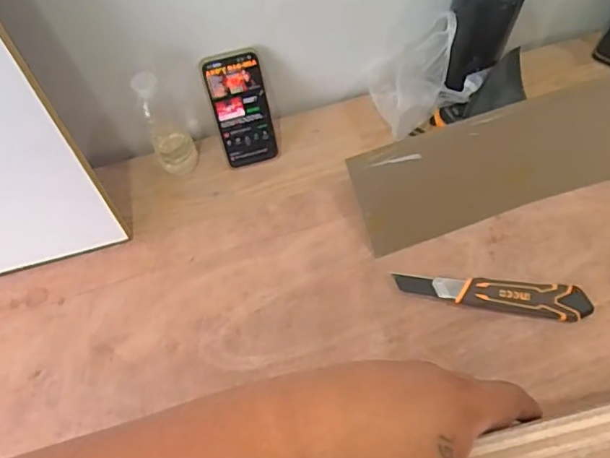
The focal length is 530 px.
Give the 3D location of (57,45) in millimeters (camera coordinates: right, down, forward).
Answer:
(-280, -208, 602)

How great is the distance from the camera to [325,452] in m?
0.214

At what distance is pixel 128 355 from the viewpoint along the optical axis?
0.675m

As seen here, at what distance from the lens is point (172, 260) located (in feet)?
2.367

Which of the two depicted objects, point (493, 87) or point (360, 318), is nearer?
point (360, 318)

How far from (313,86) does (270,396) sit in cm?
64.4

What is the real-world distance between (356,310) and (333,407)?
1.531ft

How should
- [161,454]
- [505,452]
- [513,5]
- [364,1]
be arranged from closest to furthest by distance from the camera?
[161,454], [505,452], [513,5], [364,1]

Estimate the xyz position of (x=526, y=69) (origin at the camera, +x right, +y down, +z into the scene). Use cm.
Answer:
(35.2, -25.3, 84.3)

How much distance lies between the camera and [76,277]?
2.333ft

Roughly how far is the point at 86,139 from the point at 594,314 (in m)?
0.711

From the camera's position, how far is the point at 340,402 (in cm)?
23.1

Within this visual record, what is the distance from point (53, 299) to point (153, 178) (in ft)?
0.702

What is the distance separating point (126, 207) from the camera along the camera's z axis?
756mm

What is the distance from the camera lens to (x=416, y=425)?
224mm

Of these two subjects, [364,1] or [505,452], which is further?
[364,1]

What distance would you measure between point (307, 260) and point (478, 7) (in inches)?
15.08

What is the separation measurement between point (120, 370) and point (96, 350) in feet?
0.142

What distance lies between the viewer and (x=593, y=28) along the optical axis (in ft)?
2.734

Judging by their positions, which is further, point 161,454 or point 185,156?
point 185,156

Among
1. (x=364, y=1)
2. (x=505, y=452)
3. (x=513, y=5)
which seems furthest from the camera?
(x=364, y=1)

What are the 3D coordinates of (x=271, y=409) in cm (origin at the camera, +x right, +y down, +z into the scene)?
(-1.4, 7.5, 22.1)

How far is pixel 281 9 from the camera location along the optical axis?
0.737 meters
